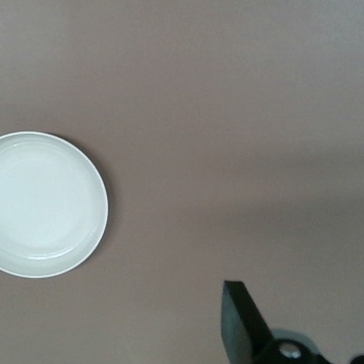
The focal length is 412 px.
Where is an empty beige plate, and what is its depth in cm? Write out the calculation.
Pixel: (33, 204)
Edge pixels: (31, 132), (31, 277)
Apparent size = 277 - 132 = 145 px
Real size ≈ 19.8 cm
Distance = focal length × real size / apparent size = 412 × 19.8 / 145 = 56.3 cm
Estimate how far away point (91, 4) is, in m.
0.51
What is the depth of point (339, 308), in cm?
57.2
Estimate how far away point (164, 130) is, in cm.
53.7
